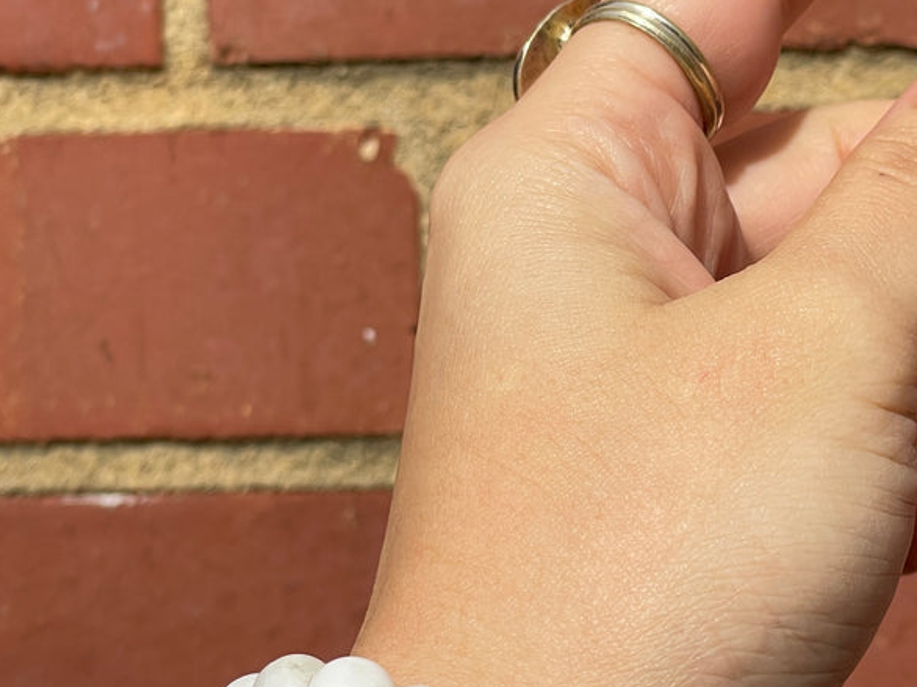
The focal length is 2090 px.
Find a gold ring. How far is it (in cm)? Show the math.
Location: (626, 17)
Endpoints: (540, 24), (714, 74)
Apparent span = √((714 - 540)² + (74 - 24)²) = 181 px
True span ≈ 2.2 cm
Depth = focal length × true span / apparent span = 2090 × 2.2 / 181 = 25.4 cm
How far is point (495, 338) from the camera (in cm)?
22.4
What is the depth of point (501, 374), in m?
0.223
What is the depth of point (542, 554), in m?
0.216
